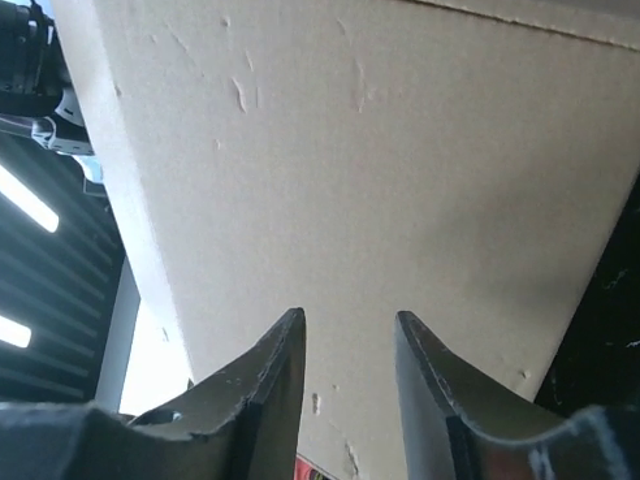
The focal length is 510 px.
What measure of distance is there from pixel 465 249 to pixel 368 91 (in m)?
0.051

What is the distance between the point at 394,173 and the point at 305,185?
38mm

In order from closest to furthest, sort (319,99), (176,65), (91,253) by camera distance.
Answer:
(319,99)
(176,65)
(91,253)

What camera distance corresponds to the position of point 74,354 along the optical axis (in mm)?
3223

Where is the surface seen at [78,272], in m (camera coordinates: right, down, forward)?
(-1.460, 0.198, 3.180)

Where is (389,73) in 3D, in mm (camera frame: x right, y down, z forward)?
(18, -43, 132)

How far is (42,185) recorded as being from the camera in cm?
280.2

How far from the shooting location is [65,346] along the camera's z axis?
10.292ft

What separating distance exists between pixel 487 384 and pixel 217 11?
13.6 cm

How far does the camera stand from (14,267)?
8.864 ft

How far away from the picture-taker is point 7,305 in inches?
105.13

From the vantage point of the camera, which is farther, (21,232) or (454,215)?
(21,232)

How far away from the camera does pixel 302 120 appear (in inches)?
6.27

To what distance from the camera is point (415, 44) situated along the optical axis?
123 millimetres

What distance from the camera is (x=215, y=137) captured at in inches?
7.57

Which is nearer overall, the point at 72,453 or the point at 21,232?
the point at 72,453

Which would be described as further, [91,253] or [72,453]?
[91,253]

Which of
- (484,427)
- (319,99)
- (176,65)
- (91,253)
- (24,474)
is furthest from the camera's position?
(91,253)

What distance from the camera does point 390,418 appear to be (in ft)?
0.683

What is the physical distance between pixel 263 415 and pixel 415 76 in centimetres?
9.0

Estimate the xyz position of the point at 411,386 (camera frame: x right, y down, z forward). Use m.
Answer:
(0.019, 0.030, 0.101)

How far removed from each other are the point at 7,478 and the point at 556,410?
22.1 centimetres

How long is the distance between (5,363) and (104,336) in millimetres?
808
